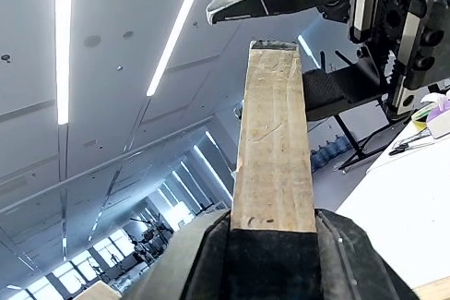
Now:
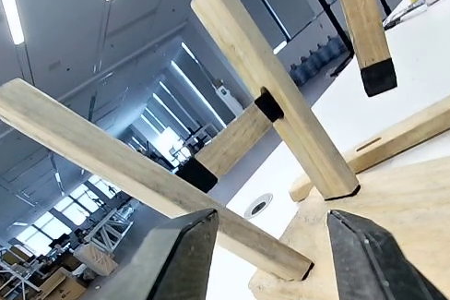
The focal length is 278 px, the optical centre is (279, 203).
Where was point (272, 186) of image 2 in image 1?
out of view
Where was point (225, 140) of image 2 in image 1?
out of view
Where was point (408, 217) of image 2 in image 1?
out of view
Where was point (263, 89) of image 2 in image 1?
hidden
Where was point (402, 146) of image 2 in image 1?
out of view
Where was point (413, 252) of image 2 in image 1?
out of view
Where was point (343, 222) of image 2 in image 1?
on the gripper
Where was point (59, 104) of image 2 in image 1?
out of view
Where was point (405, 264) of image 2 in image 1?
on the gripper
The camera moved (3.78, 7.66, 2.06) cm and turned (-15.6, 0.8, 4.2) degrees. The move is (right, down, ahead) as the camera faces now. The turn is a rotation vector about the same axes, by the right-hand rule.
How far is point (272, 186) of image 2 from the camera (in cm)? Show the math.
Match in image 1: out of view, so can't triangulate
Estimated depth ≈ 47.1 cm
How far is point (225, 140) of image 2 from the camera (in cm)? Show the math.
Match in image 1: out of view, so can't triangulate
Estimated depth ≈ 20.6 cm
